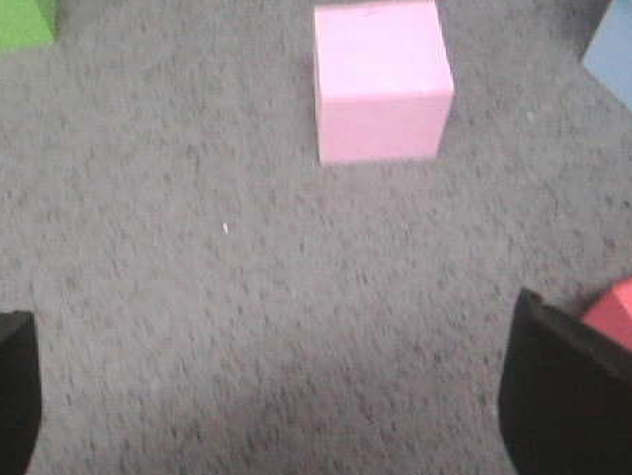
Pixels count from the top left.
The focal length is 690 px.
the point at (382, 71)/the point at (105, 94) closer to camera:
the point at (382, 71)
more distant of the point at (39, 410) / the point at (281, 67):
the point at (281, 67)
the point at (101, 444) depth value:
0.312 m
